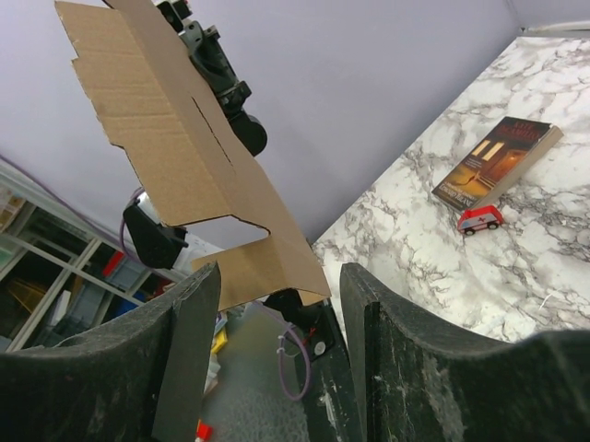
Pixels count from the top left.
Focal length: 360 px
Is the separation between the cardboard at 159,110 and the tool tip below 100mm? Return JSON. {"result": true}
